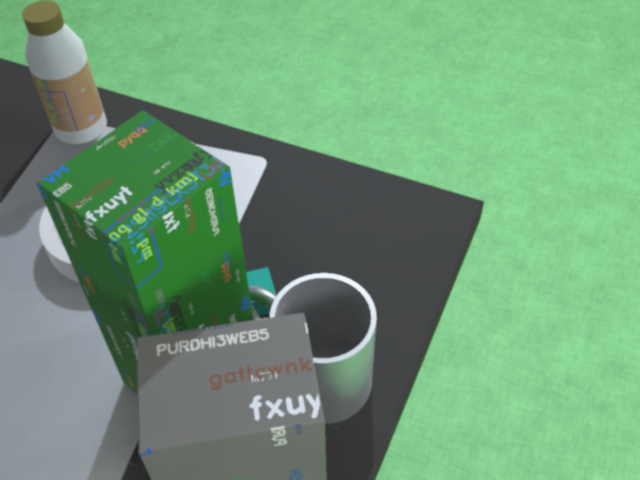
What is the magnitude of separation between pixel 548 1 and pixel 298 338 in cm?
178.8

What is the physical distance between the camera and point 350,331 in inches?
21.57

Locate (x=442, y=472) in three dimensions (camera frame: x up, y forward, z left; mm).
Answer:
(-354, 1189, -186)

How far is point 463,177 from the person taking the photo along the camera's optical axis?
1.576 meters

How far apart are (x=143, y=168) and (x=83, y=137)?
33.5 centimetres

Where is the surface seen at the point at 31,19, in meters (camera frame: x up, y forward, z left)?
(0.175, 0.619, 0.228)

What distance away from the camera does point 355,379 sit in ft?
1.635

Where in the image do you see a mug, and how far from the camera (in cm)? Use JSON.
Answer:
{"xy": [332, 336], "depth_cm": 56.4}

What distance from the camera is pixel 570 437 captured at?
1.221 metres

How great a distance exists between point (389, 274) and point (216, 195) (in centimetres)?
24.2

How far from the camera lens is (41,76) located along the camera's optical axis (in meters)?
0.648

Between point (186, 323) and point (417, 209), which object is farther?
point (417, 209)

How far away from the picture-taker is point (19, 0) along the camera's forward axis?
1992 millimetres

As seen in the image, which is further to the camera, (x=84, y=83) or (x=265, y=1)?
(x=265, y=1)

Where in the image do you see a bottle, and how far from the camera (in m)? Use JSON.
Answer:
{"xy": [62, 75], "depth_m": 0.648}

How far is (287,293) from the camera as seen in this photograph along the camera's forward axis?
1.657ft

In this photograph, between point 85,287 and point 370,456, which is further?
point 370,456

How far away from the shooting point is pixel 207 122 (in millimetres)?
725

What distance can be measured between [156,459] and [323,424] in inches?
3.08
